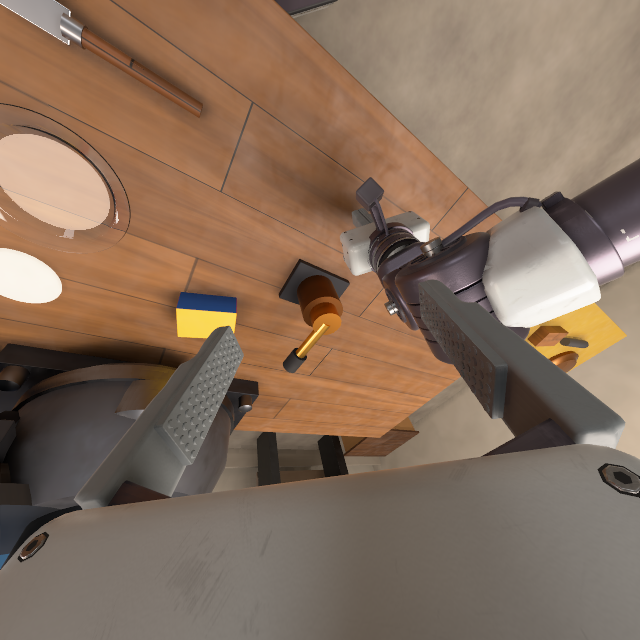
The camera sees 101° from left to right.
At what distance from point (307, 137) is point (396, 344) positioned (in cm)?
55.0

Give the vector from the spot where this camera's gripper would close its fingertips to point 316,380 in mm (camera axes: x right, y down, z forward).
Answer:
(-13, 178, 625)

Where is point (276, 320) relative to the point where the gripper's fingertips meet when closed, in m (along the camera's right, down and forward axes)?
(-0.099, 0.000, 0.433)

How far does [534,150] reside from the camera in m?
1.279

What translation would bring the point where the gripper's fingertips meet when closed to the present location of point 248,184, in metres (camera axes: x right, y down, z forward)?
(-0.109, -0.203, 0.241)

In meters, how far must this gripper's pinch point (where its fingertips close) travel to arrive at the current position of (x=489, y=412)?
0.086

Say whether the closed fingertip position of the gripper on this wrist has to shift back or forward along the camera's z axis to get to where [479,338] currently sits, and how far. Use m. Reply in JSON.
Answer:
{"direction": "back", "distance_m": 0.061}

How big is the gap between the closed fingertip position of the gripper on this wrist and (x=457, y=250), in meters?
0.105

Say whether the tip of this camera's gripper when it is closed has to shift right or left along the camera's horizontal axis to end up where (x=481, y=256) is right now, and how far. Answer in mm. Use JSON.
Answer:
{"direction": "right", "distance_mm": 102}

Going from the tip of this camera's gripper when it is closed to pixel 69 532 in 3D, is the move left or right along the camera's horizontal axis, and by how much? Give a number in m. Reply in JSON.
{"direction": "left", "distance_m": 0.048}

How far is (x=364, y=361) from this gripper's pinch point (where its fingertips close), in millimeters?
640

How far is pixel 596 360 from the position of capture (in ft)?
6.991

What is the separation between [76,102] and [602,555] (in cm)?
48.8

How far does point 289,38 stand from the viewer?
0.976 ft

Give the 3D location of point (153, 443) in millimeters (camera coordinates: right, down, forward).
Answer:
(-55, 41, 86)

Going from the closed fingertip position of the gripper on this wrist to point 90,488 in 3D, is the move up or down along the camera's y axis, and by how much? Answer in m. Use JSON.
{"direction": "down", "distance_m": 0.044}

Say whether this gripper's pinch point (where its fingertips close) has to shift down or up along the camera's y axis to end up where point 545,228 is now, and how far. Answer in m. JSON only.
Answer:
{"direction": "up", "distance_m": 0.053}

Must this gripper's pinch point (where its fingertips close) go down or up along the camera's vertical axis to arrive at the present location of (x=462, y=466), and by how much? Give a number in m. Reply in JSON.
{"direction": "down", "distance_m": 0.022}

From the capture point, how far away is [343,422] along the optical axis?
1004 millimetres

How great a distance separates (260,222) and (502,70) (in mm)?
1314
